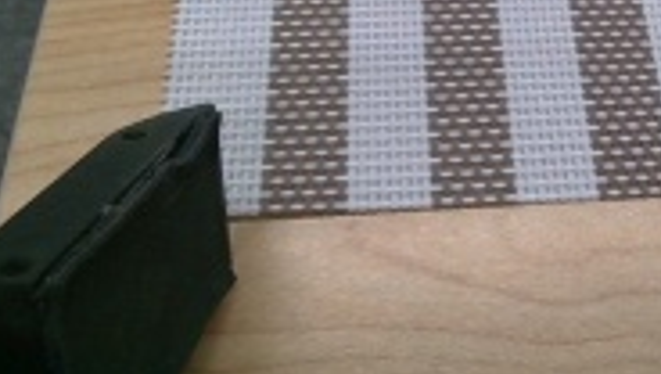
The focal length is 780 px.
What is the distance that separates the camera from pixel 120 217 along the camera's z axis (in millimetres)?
73

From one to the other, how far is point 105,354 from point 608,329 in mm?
60

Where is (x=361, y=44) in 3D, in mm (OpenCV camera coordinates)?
(5, -22, 118)

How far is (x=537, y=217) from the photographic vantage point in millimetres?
104

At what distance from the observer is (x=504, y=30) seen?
0.379 feet

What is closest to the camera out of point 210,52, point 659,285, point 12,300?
point 12,300

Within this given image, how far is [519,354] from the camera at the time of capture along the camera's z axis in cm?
9.8

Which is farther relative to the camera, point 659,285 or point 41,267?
point 659,285

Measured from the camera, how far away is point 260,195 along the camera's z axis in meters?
0.11

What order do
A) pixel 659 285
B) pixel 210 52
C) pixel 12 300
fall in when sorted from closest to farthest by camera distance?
1. pixel 12 300
2. pixel 659 285
3. pixel 210 52

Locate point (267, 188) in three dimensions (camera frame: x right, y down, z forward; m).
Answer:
(-0.008, 0.000, 0.111)

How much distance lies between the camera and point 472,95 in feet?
0.37

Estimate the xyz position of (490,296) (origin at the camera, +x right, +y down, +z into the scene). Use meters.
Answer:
(0.021, 0.014, 0.101)

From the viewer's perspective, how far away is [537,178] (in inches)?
4.17

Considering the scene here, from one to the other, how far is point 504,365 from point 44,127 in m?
0.07

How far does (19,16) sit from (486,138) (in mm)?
945

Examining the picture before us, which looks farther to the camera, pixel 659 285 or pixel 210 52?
pixel 210 52

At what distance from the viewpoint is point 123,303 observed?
0.07m

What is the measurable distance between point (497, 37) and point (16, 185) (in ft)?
0.23

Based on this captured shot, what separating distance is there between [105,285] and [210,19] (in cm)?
6.3

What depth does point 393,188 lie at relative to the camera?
109mm
